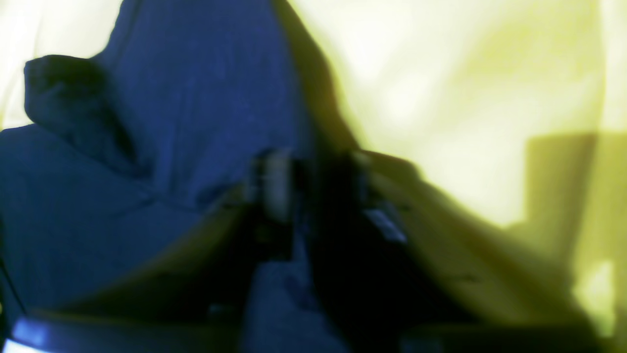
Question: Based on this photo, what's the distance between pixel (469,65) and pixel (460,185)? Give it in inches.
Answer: Roughly 1.7 in in a straight line.

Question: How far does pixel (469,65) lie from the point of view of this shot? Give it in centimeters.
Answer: 9.7 cm from the camera.

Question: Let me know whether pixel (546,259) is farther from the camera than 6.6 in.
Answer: No.

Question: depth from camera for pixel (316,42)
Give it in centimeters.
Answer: 12.1 cm or so.

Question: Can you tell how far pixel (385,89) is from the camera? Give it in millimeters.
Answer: Looks like 112 mm.

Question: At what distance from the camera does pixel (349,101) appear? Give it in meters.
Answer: It's about 0.112 m away.

